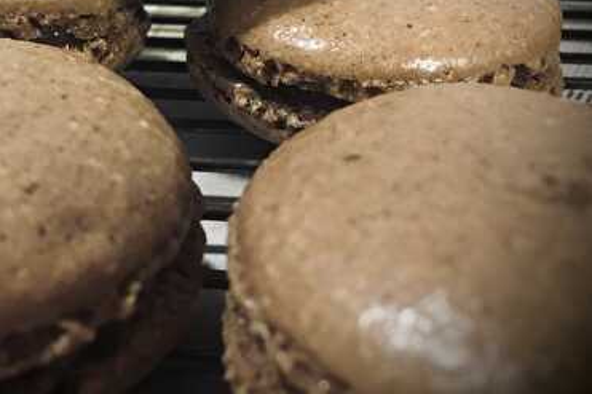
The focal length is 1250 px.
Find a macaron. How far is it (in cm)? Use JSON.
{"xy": [372, 32], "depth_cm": 15.5}
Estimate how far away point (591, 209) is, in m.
0.12
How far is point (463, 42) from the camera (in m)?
0.15
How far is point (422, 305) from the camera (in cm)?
11.4
